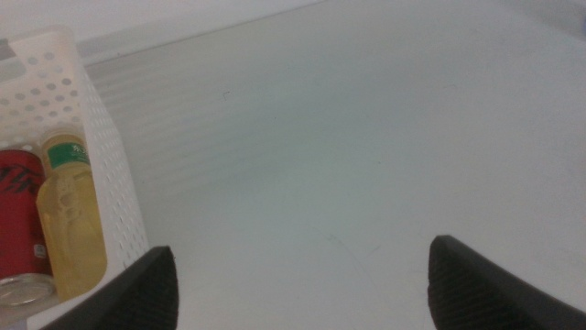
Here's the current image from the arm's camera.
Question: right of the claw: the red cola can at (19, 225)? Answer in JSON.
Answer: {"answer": false}

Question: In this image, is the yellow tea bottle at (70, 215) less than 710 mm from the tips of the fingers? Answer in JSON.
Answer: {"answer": true}

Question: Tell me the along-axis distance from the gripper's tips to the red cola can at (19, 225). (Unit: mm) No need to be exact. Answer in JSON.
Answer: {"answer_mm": 201}

